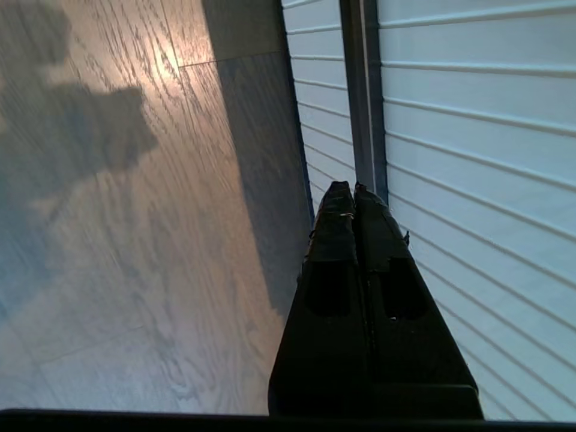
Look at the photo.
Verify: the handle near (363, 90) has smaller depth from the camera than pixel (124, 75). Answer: Yes
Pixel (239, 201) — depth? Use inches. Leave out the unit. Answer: 20.7
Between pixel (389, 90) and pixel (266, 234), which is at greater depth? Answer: pixel (266, 234)
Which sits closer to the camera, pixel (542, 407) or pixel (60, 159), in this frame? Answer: pixel (542, 407)
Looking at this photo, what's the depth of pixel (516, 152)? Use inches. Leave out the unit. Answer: 6.4
